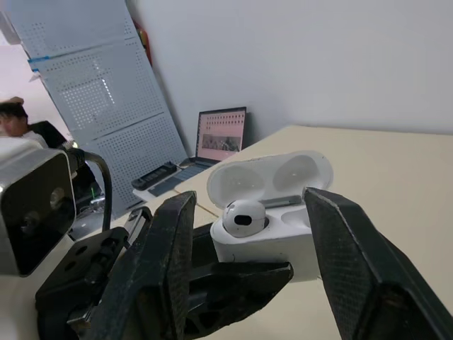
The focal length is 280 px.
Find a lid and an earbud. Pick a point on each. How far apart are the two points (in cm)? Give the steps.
Lid: pixel (270, 177), depth: about 12.0 cm
Earbud: pixel (244, 215), depth: about 10.8 cm
Offset across the image: about 1.9 cm
Depth offset = 12.0 - 10.8 = 1.2 cm
Distance = sqrt(offset across the image^2 + depth offset^2) = sqrt(1.9^2 + 1.2^2) = 2.2 cm
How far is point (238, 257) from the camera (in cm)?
10.9
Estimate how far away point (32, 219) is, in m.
0.101
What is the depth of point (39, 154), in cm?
10.9
